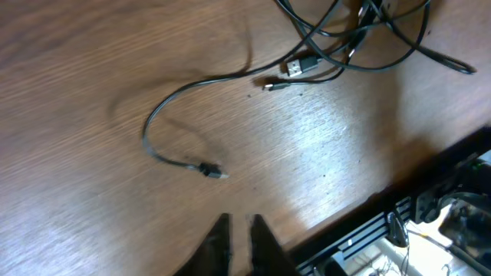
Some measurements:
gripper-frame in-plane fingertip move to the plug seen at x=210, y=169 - left: 3 cm, then down: 6 cm
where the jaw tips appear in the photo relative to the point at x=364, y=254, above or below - above
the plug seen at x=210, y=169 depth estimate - 23 cm
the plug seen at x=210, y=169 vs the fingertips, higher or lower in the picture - higher
